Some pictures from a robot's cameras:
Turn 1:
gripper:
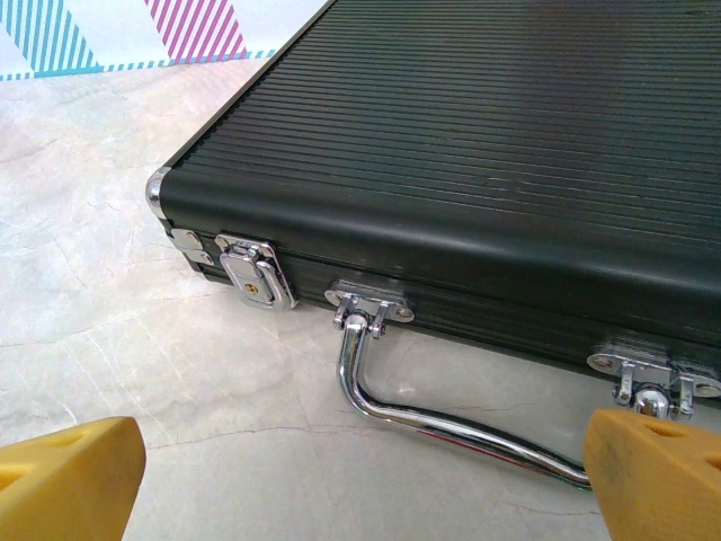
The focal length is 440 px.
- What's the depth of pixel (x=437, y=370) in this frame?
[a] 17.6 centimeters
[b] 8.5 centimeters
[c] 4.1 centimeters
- a
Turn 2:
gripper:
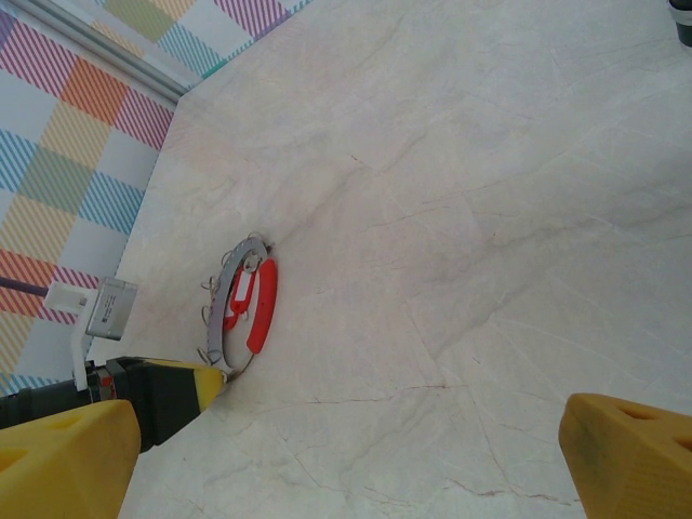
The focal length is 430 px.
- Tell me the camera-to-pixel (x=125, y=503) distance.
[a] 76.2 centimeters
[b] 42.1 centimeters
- b
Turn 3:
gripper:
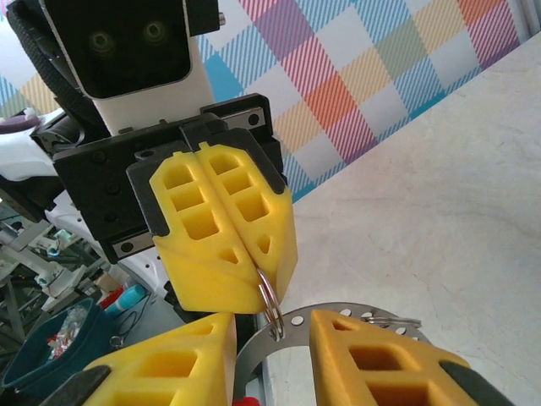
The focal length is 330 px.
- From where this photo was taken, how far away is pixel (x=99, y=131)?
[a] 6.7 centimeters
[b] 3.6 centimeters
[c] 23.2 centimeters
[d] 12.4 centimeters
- c
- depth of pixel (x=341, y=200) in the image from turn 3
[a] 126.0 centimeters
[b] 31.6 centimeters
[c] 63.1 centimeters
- c
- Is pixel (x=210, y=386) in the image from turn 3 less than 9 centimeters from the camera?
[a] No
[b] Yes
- b
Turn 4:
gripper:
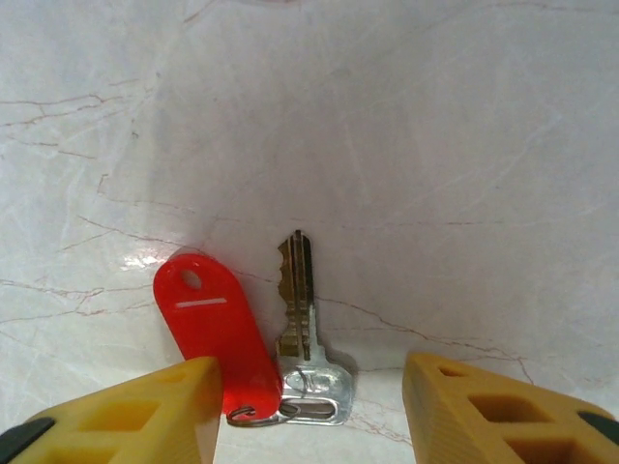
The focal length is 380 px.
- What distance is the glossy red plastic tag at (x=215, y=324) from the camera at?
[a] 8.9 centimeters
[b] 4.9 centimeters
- a
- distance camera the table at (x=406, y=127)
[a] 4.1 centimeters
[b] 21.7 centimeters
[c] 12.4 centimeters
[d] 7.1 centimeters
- d
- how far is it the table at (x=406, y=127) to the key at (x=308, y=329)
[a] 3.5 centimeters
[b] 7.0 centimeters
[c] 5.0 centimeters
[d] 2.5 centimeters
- c
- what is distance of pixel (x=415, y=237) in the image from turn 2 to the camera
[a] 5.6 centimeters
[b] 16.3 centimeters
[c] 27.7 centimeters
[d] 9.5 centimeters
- c
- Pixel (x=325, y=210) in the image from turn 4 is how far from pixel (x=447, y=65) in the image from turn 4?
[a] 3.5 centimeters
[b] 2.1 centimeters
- a
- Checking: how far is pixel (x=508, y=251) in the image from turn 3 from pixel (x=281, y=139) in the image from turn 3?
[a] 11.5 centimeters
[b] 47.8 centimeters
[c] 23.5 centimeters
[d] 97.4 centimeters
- b
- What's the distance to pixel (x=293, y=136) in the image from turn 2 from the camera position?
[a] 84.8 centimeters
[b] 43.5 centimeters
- b
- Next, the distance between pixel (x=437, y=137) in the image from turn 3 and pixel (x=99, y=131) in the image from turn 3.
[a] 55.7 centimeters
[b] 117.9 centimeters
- a
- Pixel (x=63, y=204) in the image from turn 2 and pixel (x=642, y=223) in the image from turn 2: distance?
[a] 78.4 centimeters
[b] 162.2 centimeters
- a
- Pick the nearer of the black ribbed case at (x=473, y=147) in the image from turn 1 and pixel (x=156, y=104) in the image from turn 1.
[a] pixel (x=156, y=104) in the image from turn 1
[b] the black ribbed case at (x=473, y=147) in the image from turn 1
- b
